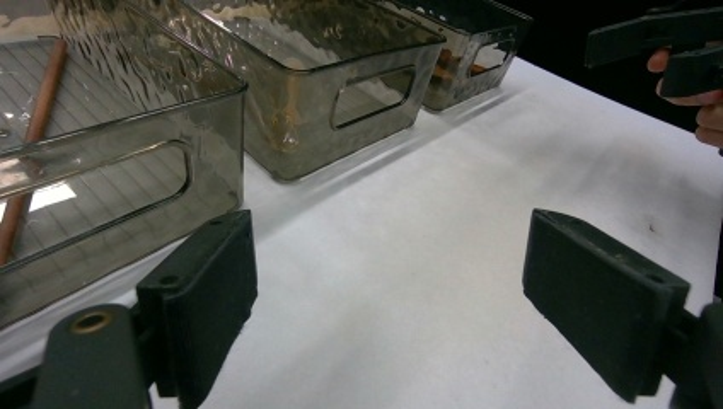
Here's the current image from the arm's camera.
Input: Is it the case that the spot at pixel (410,357) lies farther from the camera than the spot at pixel (297,33)?
Output: no
Input: How far does the camera sit from the spot at pixel (116,246)?
Output: 15.9 centimetres
Input: Length of the straight line joining the spot at pixel (57,229) and the spot at pixel (297,33)?
Output: 29.4 centimetres
Input: what is distance of the spot at pixel (643,106) to the camera
Output: 55.3 centimetres
